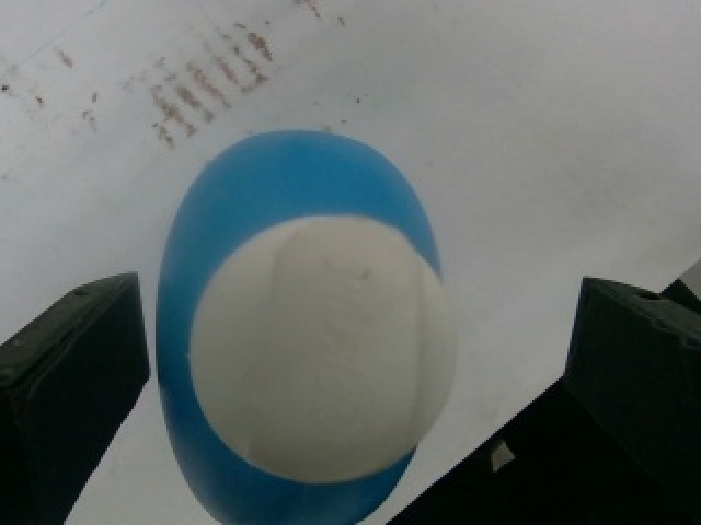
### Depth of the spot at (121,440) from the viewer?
9.0 inches.

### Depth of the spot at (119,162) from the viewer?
8.9 inches.

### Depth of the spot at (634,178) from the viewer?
11.1 inches.

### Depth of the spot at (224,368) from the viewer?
2.0 inches.

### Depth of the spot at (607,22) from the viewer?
10.8 inches.

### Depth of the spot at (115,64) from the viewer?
8.8 inches.

